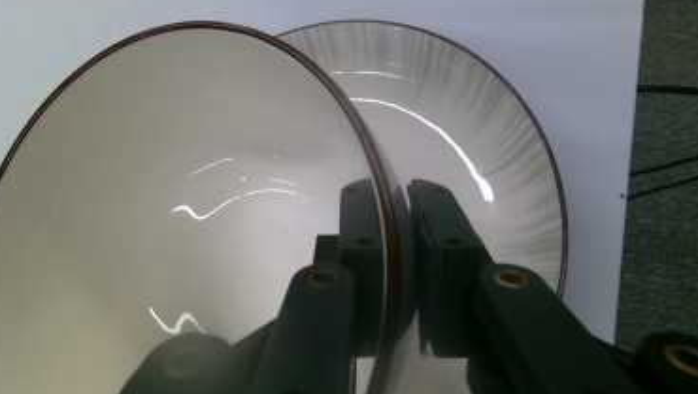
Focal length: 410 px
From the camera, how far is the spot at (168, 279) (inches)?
6.5 inches
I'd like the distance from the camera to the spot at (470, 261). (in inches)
2.9 inches
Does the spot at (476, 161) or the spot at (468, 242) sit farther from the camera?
the spot at (476, 161)
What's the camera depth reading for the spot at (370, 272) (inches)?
2.9 inches
